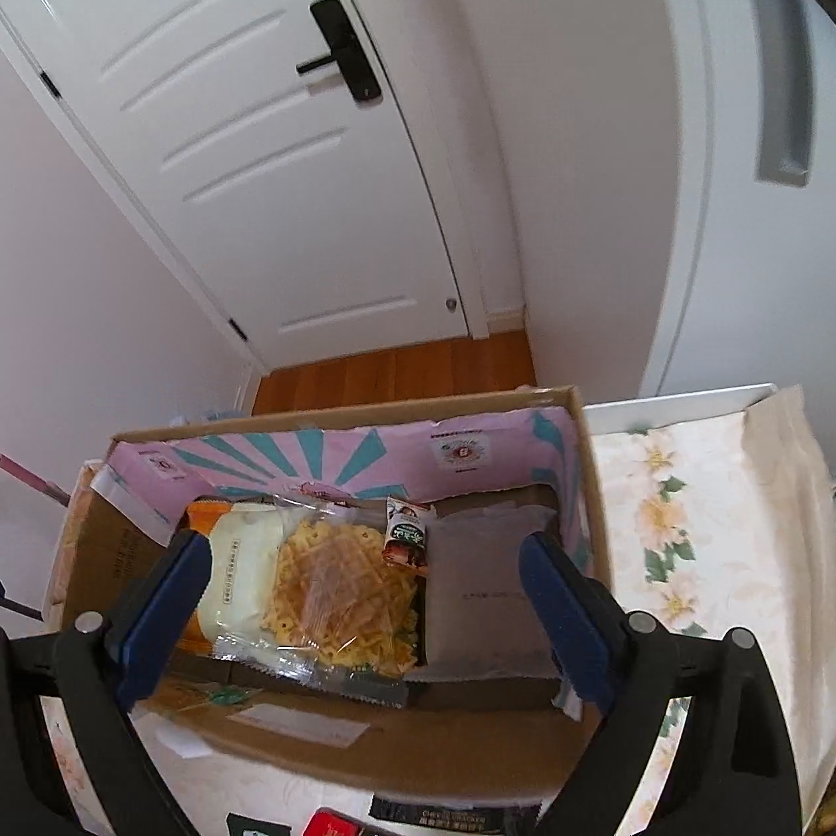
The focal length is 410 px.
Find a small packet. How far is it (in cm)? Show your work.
Location: (407, 522)
Opposite edges: (385, 534), (426, 538)
Apparent size = √((426 − 385)² + (538 − 534)²) = 41 px
Real size ≈ 2.4 cm
Depth = focal length × real size ÷ apparent size = 410 × 2.4 ÷ 41 = 24.0 cm
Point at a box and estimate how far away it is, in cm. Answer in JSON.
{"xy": [488, 741], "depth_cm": 13.0}
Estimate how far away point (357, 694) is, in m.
0.183
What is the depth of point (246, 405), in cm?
143.4
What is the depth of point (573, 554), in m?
0.166
